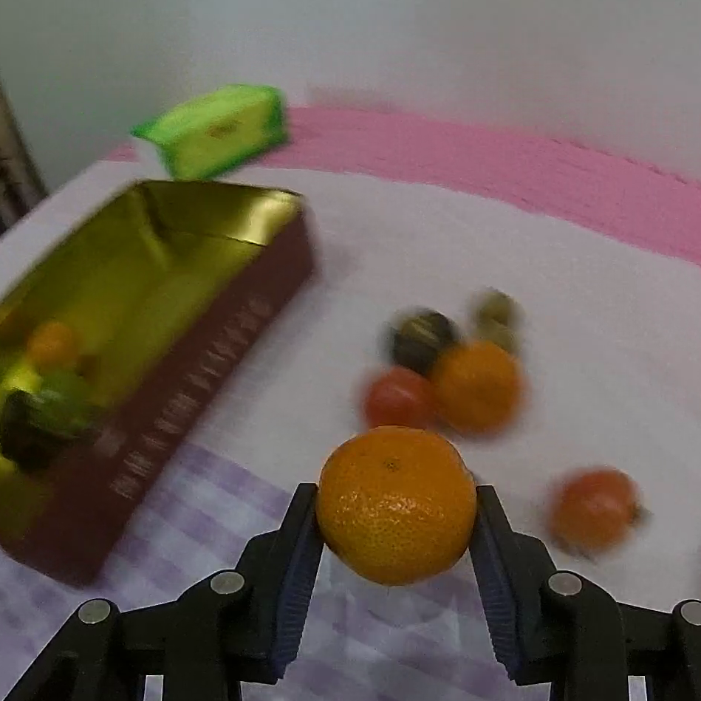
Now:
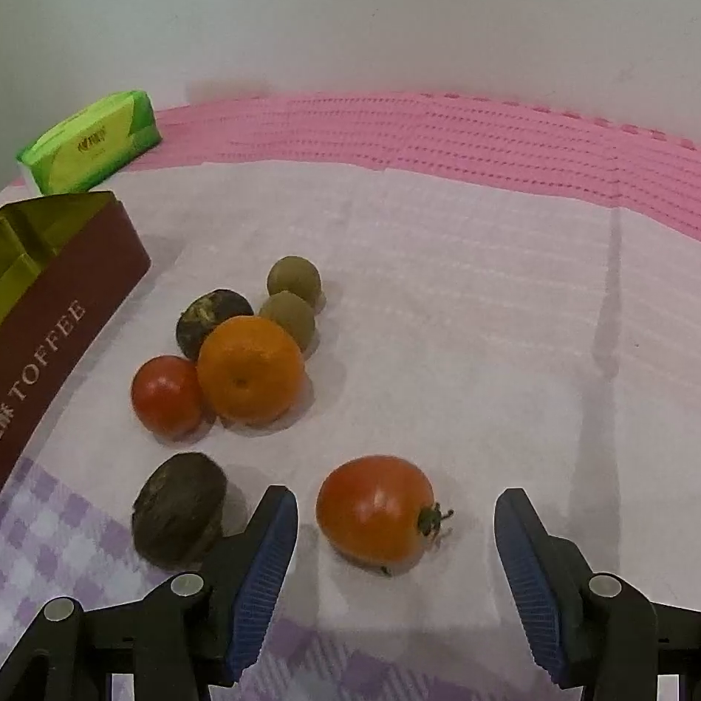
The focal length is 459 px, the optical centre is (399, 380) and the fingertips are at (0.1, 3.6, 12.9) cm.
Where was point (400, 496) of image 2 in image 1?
[620, 498]
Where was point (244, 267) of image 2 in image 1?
[424, 286]
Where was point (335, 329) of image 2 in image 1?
[528, 357]
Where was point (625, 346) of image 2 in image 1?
out of view
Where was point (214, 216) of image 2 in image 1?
[378, 229]
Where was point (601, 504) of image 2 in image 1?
out of view
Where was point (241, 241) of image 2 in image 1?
[415, 260]
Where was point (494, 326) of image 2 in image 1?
[650, 369]
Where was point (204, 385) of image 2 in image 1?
[444, 400]
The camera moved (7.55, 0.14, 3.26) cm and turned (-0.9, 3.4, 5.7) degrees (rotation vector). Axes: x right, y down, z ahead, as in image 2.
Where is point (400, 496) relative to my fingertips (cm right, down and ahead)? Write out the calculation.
In image 1: (620, 498)
Lens distortion: too large to triangulate
Estimated depth ≈ 11.8 cm
Right of the camera = (x - centre x) · depth / focal length = (400 - 399) · 11.8 / 459 = 0.0 cm
Down from the camera = (y - centre y) · depth / focal length = (496 - 380) · 11.8 / 459 = 3.0 cm
Offset = (right, down, depth) - fingertips = (0.0, 3.0, 11.8) - (0.1, 3.6, 12.9) = (-0.1, -0.6, -1.1) cm
If I closed now, would that point be between the fingertips? yes
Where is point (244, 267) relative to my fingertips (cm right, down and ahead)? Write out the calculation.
In image 1: (424, 286)
Lens distortion: too large to triangulate
Estimated depth ≈ 21.8 cm
Right of the camera ≈ -7.9 cm
Down from the camera ≈ -5.8 cm
Offset = (right, down, depth) - fingertips = (-7.9, -5.8, 21.8) - (0.1, 3.6, 12.9) = (-8.0, -9.4, 8.9) cm
If I closed now, would that point be between the fingertips? no
